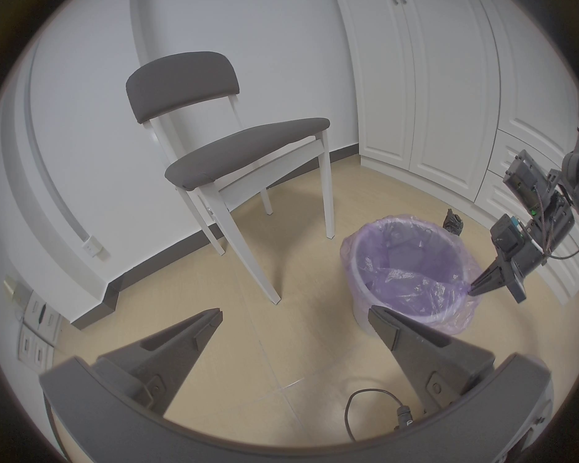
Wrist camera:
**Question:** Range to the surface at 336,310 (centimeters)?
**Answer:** 42.8 cm

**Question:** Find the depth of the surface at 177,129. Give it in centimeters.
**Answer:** 64.6 cm

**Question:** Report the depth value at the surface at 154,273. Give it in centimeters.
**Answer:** 70.4 cm

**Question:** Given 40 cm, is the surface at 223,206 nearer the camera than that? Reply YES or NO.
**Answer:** YES

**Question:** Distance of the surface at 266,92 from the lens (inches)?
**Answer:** 28.8 in

